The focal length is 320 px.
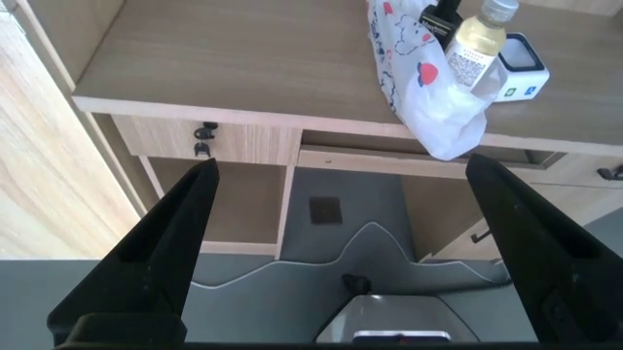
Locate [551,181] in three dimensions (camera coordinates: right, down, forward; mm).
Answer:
(524, 2, 678)

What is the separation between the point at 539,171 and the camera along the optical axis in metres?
0.645

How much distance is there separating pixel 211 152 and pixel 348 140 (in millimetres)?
242

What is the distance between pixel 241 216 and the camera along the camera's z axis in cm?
99.4

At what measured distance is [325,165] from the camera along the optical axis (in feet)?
1.972

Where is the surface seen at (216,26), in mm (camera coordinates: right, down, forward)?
(-164, -274, 566)

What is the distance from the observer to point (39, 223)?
73.0cm

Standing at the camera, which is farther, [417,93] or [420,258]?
[420,258]

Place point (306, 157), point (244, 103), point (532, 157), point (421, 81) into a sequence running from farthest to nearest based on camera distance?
1. point (532, 157)
2. point (306, 157)
3. point (244, 103)
4. point (421, 81)

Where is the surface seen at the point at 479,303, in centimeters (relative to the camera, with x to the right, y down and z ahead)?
(59.7, 43.2, 110.4)

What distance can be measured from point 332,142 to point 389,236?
70.4cm

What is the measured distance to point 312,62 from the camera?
1.807ft

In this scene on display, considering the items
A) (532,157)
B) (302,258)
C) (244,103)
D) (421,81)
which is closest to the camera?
(421,81)

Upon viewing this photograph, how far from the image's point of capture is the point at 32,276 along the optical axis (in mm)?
940

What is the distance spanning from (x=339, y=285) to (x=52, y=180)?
2.684 feet

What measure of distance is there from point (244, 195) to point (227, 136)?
532 mm

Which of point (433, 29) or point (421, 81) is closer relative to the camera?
point (421, 81)

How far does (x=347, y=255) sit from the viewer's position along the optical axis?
1.112m

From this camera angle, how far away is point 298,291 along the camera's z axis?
102.3 centimetres

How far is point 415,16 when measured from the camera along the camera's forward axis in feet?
1.499

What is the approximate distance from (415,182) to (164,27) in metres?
0.957

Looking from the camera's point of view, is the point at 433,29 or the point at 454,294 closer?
the point at 433,29

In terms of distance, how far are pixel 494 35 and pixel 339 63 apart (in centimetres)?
24.1
